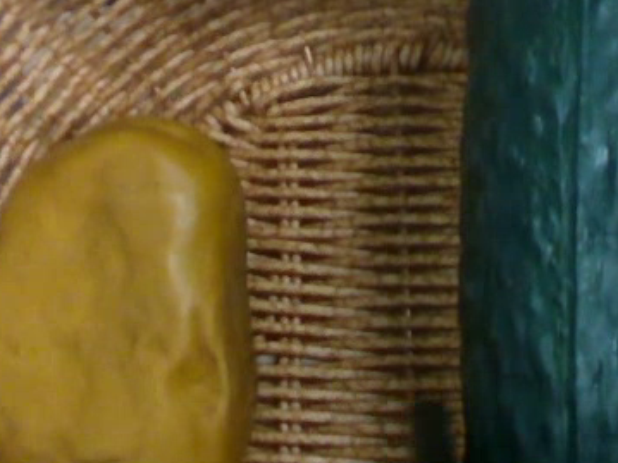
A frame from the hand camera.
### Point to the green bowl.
I can't answer that: there isn't a green bowl in the photo.

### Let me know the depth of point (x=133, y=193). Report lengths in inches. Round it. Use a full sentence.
Along the camera's viewing axis, point (x=133, y=193) is 8 inches out.

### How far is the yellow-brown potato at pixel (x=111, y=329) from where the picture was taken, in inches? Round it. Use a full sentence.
In camera coordinates, the yellow-brown potato at pixel (x=111, y=329) has a depth of 8 inches.

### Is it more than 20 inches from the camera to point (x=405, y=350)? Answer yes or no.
no

